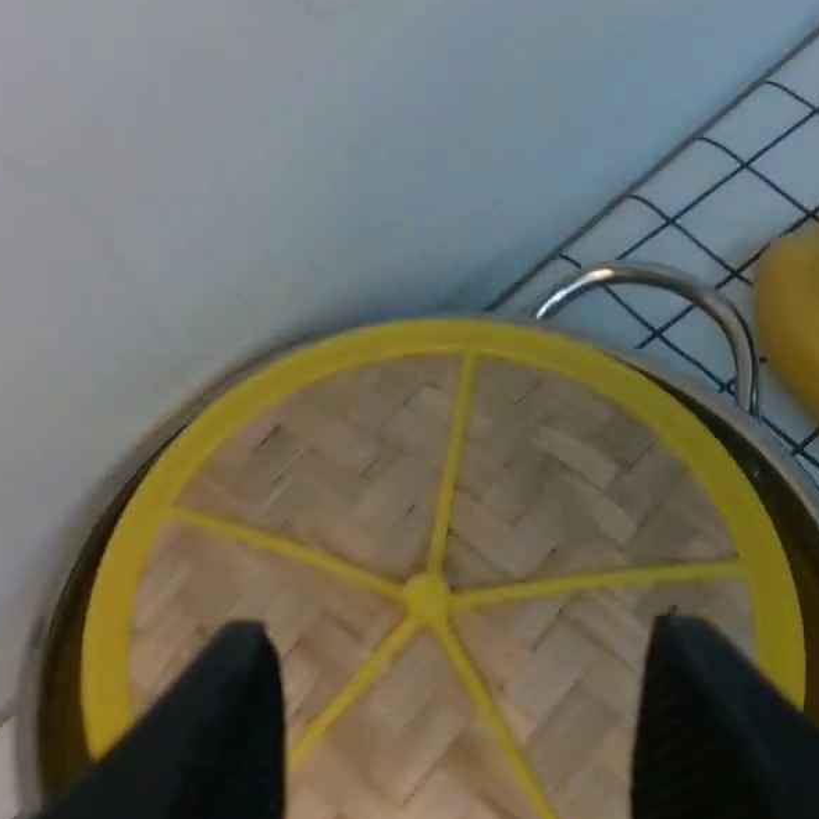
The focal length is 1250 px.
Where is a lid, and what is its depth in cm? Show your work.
Pixel: (447, 498)
Opposite edges: (89, 601), (795, 597)
Span in the image = sqrt((795 - 89)^2 + (601 - 597)^2) = 706 px
Real span: about 21.8 cm
Depth = focal length * real span / span in the image = 1250 * 21.8 / 706 = 38.6 cm
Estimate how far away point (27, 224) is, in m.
0.318
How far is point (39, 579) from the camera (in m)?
0.429
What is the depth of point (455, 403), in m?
0.414
